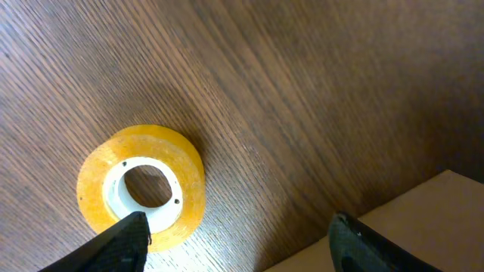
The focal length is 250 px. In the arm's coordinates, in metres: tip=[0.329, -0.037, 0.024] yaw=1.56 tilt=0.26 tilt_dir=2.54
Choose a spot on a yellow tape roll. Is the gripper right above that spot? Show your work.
Yellow tape roll: pixel (147, 144)
Going straight down, the gripper lands at: (231, 183)
Offset right in the picture ≈ -0.036 m
Offset up in the picture ≈ 0.028 m
Picture right, in the arm's axes = (cos(yaw), sin(yaw)) = (cos(1.56), sin(1.56)) = (0.011, 1.000)
Picture up, in the arm's axes = (-sin(yaw), cos(yaw)) = (-1.000, 0.011)
Move = offset right × picture right + offset up × picture up = -0.036 × (0.011, 1.000) + 0.028 × (-1.000, 0.011) = (-0.028, -0.036) m
Goal = tip + move = (0.329, -0.037) + (-0.028, -0.036) = (0.301, -0.073) m
Length of the move = √((-0.028)² + (-0.036)²) = 0.046 m
Lined up (within 0.02 m)? 0.046 ≥ 0.02, so no
